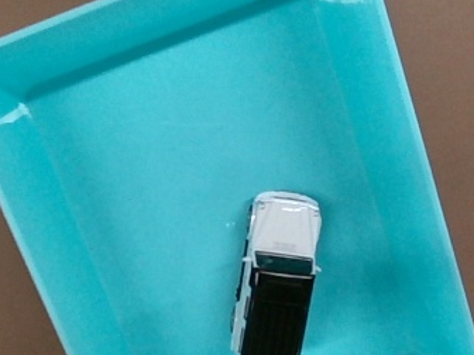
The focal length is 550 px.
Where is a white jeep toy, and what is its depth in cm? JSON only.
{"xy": [280, 281], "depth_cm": 37.7}
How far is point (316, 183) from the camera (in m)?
0.417
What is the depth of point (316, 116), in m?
0.407
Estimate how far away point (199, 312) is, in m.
0.435
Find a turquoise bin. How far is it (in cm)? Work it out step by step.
Location: (179, 0)
Endpoints: (38, 292), (427, 162)
Size in the image = sqrt((427 - 38)**2 + (292 - 162)**2) = 410 px
True size ~ 24.3 cm
Distance = focal length * true size / size in the image = 550 * 24.3 / 410 = 32.6 cm
